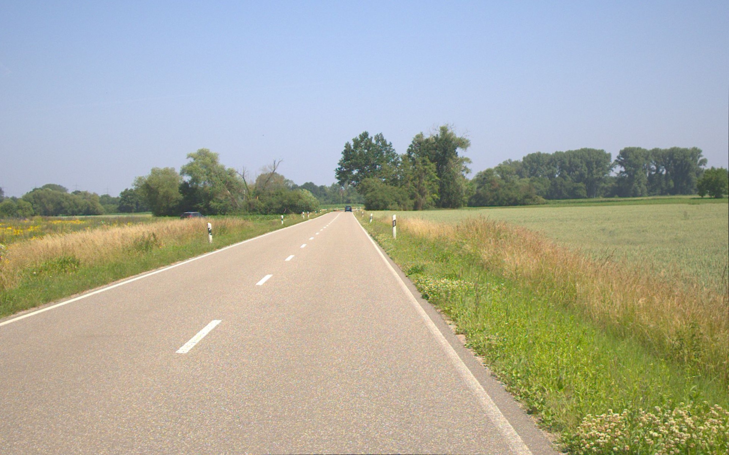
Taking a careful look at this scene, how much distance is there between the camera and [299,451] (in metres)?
8.11

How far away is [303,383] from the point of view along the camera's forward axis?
11.3m

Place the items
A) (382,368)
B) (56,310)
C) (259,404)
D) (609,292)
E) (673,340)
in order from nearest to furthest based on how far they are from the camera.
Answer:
(259,404), (382,368), (673,340), (609,292), (56,310)

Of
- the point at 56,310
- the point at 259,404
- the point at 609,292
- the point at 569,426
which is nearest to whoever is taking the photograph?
the point at 569,426

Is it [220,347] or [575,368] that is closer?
[575,368]

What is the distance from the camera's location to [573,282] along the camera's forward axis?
2092cm

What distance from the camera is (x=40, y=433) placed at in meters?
8.85

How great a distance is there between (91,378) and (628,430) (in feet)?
18.9

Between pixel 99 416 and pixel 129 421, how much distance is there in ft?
0.93

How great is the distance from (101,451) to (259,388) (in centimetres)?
302

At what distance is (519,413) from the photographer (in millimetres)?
9546

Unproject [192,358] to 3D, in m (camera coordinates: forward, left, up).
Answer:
(13.15, 1.72, -1.36)

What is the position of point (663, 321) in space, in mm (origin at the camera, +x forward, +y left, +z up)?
(14147, -3281, -1064)

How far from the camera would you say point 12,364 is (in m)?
12.7

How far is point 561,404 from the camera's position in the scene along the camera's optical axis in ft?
32.2

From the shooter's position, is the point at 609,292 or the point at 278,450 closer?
the point at 278,450

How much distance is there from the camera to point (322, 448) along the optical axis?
8.26 m

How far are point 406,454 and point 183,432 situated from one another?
1.71m

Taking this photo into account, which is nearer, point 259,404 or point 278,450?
point 278,450

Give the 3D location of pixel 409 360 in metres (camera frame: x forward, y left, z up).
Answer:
(12.95, -0.47, -1.36)

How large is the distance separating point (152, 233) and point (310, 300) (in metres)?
25.8

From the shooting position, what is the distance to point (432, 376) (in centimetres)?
1177

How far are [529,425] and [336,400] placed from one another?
185 cm
